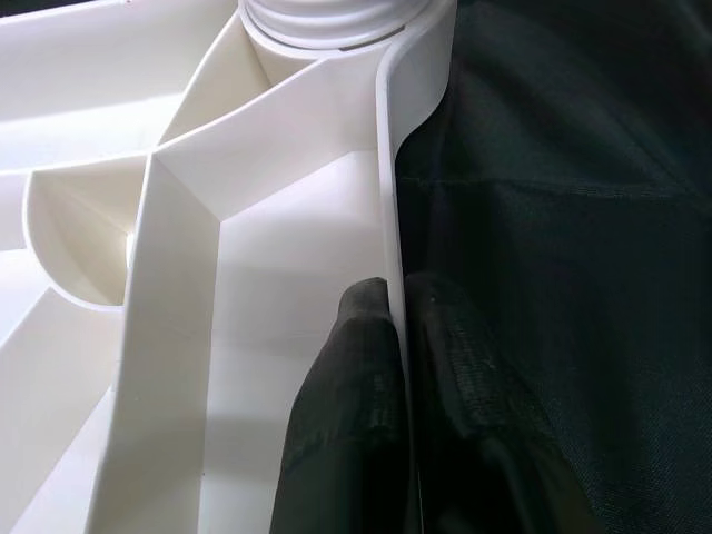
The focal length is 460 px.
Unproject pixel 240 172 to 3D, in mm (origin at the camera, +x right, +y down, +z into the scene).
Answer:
(-36, -28, 137)

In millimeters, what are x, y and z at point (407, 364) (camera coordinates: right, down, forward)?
(8, 16, 74)

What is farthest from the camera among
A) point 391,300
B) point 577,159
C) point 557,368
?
point 577,159

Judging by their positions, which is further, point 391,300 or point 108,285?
point 108,285

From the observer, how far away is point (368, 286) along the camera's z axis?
87mm

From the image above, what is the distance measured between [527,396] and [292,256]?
9.1 cm

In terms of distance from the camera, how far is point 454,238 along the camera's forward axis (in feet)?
0.409

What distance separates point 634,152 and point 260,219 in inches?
4.43

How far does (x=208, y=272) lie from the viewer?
13.9 cm

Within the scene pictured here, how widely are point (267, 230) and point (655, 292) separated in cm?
10.8

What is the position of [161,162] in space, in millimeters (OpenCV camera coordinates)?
(-56, -29, 127)

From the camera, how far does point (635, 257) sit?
4.45 inches

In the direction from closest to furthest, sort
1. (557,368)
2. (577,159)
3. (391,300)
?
1. (391,300)
2. (557,368)
3. (577,159)

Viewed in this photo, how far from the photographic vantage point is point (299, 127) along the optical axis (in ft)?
0.422

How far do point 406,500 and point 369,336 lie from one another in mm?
23

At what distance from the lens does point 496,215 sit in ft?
0.410

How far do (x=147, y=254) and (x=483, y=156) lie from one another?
9.7 cm

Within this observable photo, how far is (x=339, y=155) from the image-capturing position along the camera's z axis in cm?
14.4

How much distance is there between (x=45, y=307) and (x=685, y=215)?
0.573 feet

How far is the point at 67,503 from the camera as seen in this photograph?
119 millimetres

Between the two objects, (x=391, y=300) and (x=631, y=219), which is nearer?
(x=391, y=300)

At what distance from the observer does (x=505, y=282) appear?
116 millimetres

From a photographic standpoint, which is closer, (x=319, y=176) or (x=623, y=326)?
(x=623, y=326)
